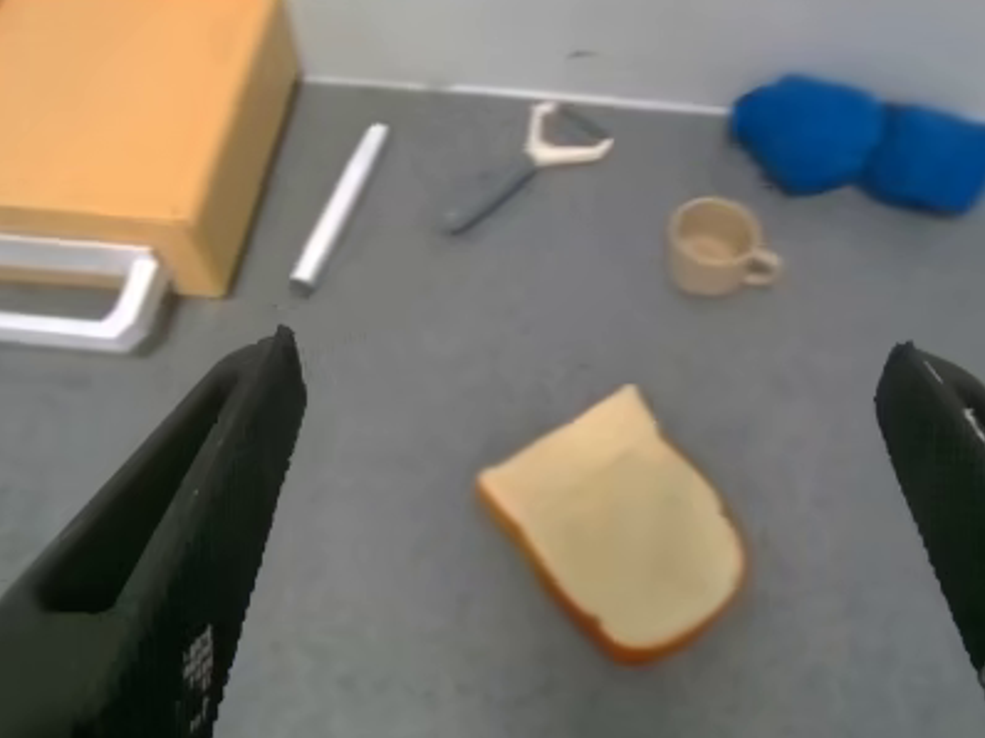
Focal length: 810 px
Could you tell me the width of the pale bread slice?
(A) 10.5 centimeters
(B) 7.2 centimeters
(A)

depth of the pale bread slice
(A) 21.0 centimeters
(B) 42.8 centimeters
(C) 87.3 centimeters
(B)

